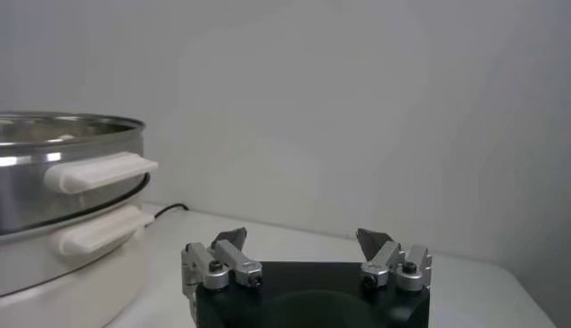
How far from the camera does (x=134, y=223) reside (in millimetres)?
302

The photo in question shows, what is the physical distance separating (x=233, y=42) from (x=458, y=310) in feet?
1.870

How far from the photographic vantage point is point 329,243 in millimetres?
553

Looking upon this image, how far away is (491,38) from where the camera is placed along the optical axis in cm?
43.2

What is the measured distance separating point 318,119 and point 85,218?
1.261ft

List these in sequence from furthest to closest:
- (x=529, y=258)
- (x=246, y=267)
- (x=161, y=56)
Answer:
(x=161, y=56)
(x=529, y=258)
(x=246, y=267)

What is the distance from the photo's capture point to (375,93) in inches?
19.56

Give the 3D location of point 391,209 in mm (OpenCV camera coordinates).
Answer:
(187, 80, 533)

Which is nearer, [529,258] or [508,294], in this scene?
[508,294]

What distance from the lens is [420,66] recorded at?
0.468 metres

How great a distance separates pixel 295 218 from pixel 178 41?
429 mm

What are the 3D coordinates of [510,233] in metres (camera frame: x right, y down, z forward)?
(0.370, 0.113, 0.483)

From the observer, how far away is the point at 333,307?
0.125m

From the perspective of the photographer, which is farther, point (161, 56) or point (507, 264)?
point (161, 56)

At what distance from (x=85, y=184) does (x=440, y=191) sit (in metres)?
0.503

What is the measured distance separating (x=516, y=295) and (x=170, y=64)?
72.8cm

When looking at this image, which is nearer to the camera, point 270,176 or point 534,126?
point 534,126

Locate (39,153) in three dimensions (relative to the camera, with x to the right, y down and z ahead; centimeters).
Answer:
(-20.4, -0.9, 23.7)

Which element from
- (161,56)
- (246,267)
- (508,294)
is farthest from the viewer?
(161,56)

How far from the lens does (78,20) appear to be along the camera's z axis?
644mm

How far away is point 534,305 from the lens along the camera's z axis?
0.413 meters

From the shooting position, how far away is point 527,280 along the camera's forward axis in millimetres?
492

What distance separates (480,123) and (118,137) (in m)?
0.508
